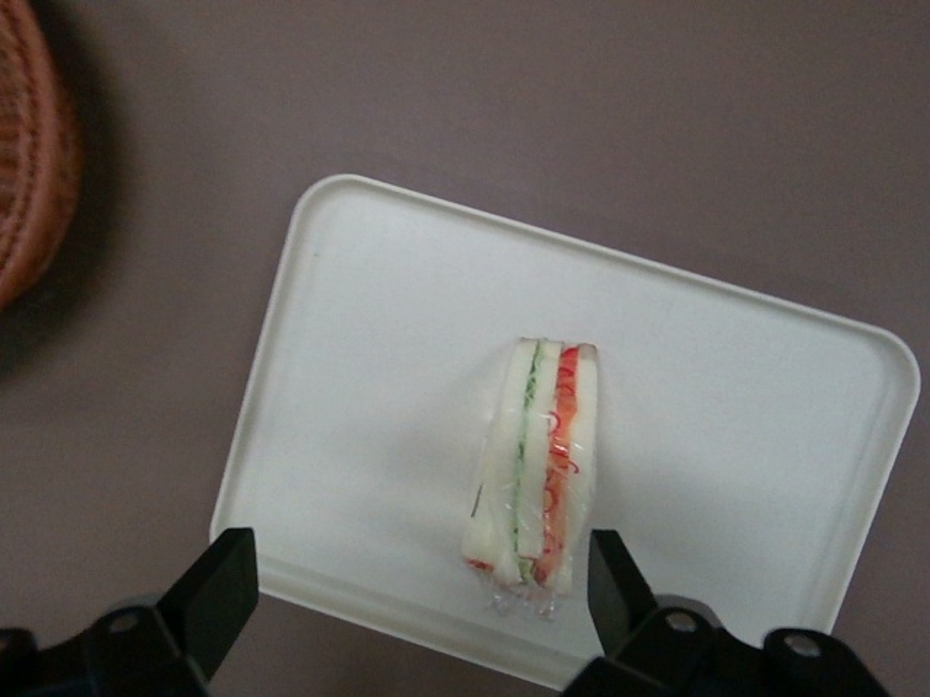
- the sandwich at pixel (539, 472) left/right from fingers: 4.7cm right
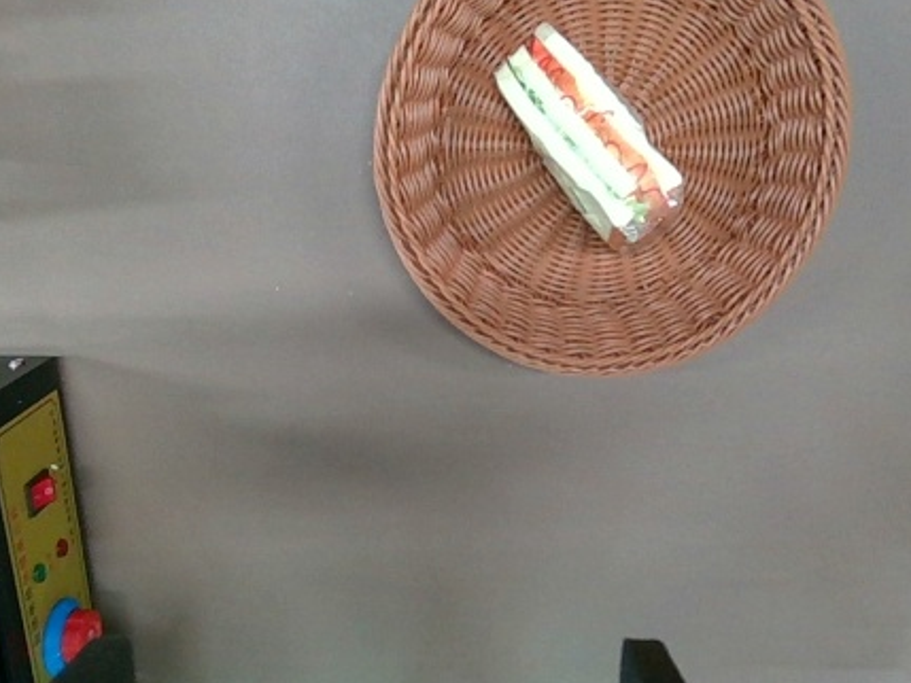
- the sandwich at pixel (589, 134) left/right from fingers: 9.5cm right
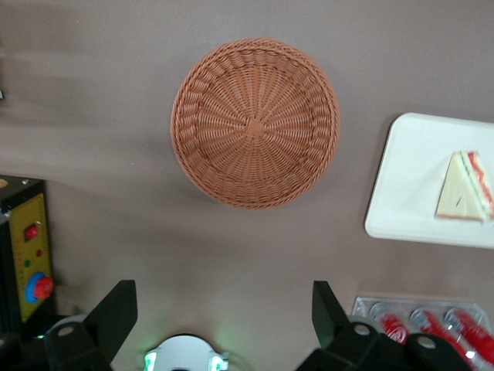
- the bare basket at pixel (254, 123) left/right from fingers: 2.4cm right
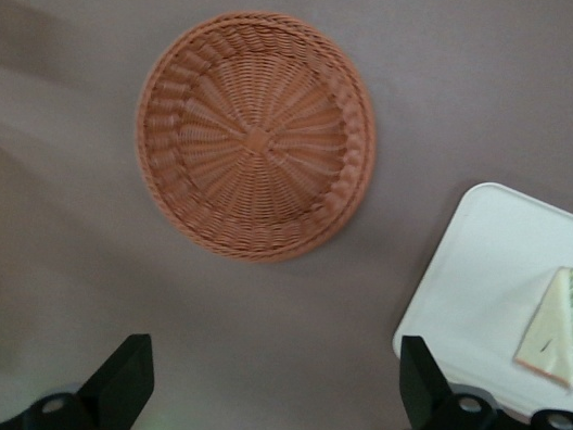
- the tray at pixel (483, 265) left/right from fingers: 23.4cm right
